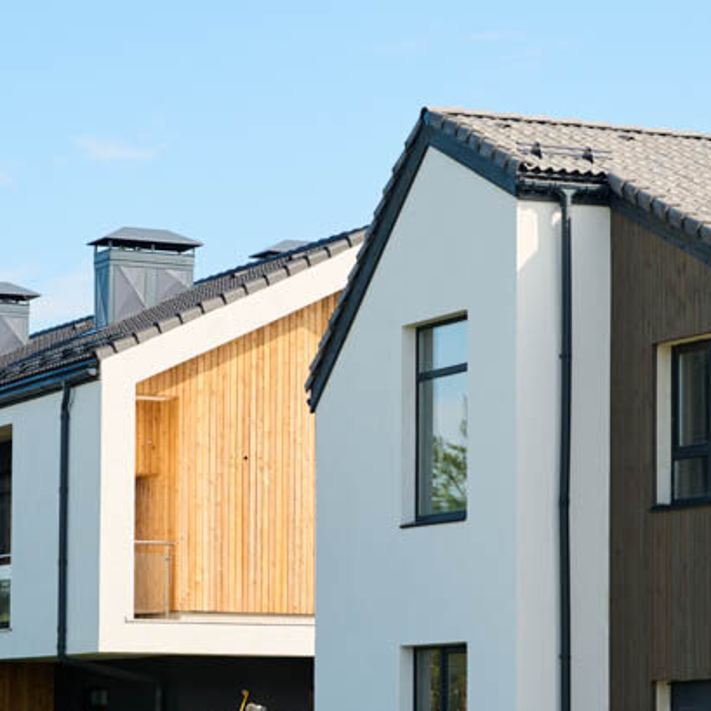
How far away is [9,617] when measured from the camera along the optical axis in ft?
111

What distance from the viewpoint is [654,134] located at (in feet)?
87.2

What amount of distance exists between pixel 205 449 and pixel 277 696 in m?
3.86

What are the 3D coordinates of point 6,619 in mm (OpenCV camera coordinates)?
(-5072, 3833, 34164)

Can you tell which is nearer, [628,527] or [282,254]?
[628,527]

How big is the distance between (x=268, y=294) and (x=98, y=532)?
4224 mm

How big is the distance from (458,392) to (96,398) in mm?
8084

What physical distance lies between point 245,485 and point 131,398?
7.29ft

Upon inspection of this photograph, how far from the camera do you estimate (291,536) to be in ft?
108

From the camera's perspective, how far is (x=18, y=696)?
35998 millimetres

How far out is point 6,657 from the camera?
3385 centimetres

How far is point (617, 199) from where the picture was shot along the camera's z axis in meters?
23.8

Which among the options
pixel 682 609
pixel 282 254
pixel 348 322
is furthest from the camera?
pixel 282 254

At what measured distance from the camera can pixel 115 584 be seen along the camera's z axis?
3117 centimetres

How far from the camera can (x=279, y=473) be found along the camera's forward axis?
33142mm

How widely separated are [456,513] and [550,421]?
1730mm

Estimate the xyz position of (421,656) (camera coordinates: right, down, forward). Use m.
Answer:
(0.71, 3.23, 25.19)

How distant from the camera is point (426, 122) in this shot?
25638 millimetres

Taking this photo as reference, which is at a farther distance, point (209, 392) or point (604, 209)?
point (209, 392)

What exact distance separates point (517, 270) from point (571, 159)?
158 centimetres

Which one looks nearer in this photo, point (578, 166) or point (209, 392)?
point (578, 166)

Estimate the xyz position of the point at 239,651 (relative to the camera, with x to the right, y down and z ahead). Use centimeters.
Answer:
(-158, 401, 3189)

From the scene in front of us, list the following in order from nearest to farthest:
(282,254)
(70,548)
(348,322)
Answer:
1. (348,322)
2. (70,548)
3. (282,254)
